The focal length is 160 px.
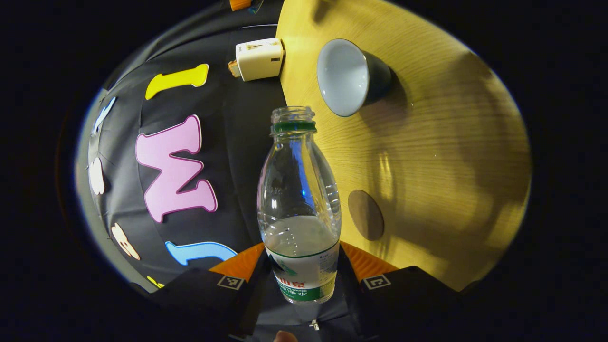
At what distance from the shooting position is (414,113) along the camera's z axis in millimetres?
92

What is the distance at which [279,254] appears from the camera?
93 mm

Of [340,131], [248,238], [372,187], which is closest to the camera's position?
[372,187]

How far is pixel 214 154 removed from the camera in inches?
16.96

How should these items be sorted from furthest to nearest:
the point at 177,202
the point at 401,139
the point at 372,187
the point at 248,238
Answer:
the point at 248,238 → the point at 177,202 → the point at 372,187 → the point at 401,139

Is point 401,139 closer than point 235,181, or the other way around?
point 401,139

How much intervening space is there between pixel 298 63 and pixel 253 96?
252 millimetres

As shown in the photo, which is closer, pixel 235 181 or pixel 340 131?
pixel 340 131

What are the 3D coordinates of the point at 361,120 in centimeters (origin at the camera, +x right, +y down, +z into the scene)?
(6.5, -7.3, 16.7)

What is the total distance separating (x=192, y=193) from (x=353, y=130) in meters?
0.49

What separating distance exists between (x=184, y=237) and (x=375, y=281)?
58.5cm

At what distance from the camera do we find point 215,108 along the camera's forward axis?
427mm

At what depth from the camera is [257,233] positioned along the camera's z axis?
0.48 metres

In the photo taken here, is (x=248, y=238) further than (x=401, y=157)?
Yes

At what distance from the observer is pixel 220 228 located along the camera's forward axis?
0.42 m

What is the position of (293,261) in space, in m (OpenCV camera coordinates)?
(-0.009, 0.068, 0.091)

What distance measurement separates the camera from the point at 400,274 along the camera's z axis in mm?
60

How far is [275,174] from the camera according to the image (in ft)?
0.30

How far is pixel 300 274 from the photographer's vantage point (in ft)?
0.30

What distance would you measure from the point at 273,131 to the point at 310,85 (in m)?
0.27

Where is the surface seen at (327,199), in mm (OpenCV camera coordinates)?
(13, 19, 99)

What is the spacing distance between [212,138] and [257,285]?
0.50m

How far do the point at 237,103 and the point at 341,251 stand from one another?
581 millimetres
